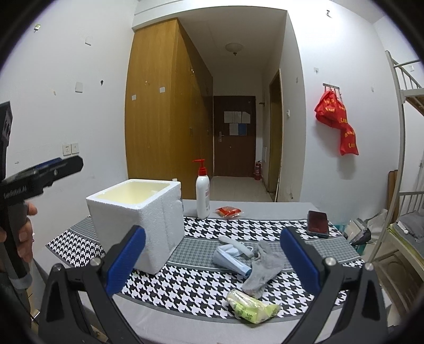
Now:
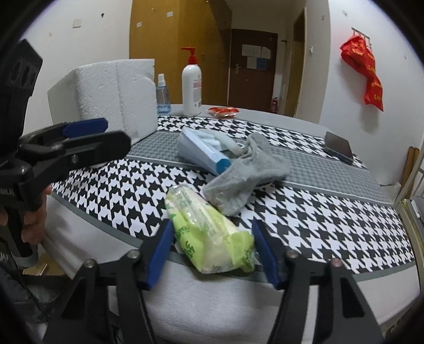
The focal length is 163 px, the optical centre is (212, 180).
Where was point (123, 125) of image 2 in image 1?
[167, 242]
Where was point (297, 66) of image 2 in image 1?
[276, 128]
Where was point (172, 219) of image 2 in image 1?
[236, 306]
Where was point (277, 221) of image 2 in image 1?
[280, 294]
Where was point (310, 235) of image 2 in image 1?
[299, 296]
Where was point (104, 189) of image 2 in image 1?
[171, 291]
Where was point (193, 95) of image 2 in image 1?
[205, 202]
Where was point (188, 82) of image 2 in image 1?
[201, 193]
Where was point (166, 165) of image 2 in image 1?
[208, 271]
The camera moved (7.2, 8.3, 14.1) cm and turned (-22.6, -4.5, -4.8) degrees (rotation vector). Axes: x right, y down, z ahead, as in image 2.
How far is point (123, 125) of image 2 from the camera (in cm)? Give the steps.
Same point in image 1: (167, 242)
Lens distortion: too large to triangulate
Depth by eye ~ 23.2 cm
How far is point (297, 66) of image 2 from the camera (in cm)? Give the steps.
Same point in image 1: (276, 128)
Lens distortion: too large to triangulate
Depth by eye ~ 183.6 cm
